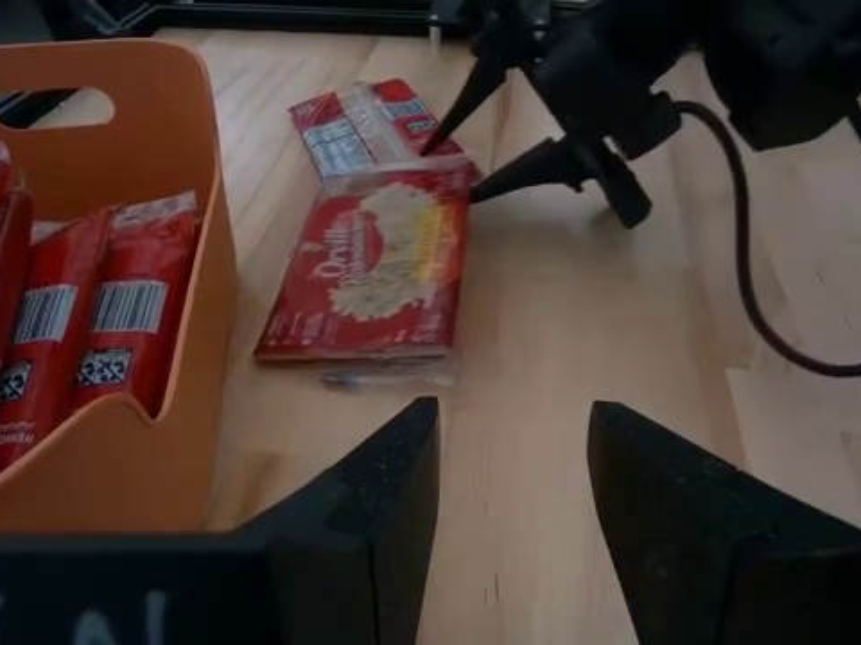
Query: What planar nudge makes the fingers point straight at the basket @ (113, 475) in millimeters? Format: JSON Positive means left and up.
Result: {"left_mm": 116, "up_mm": -44}
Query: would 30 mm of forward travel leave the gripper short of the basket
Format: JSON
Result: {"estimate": true}
